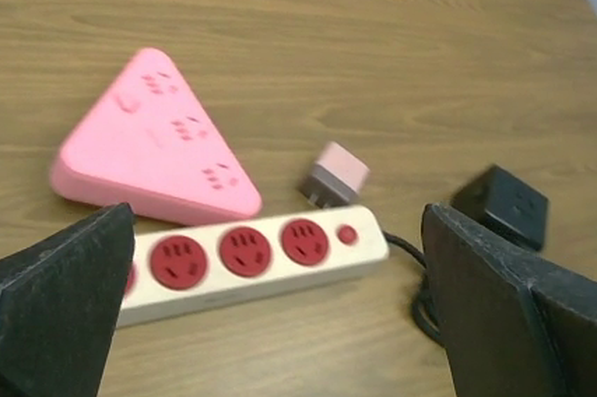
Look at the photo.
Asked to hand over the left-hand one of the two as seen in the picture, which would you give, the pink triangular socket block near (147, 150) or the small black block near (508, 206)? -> The pink triangular socket block
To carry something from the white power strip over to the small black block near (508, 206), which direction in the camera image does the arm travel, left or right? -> Right
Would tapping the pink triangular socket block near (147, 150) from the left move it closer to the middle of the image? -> Yes
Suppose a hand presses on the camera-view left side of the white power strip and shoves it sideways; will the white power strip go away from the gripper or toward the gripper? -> Toward the gripper
